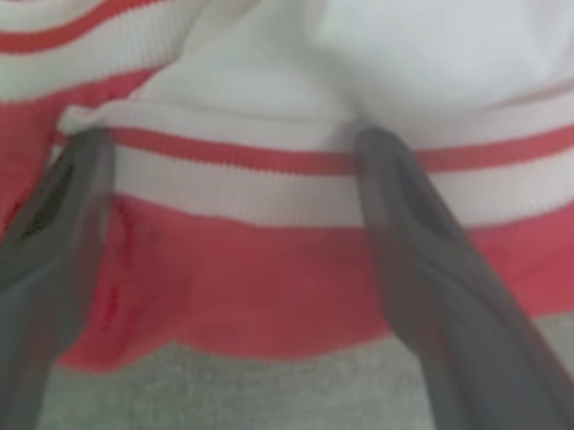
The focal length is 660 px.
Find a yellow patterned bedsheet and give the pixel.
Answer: no yellow patterned bedsheet in view
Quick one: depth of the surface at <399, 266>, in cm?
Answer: about 8.7 cm
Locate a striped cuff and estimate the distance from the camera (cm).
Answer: <262, 170>, 10.5 cm
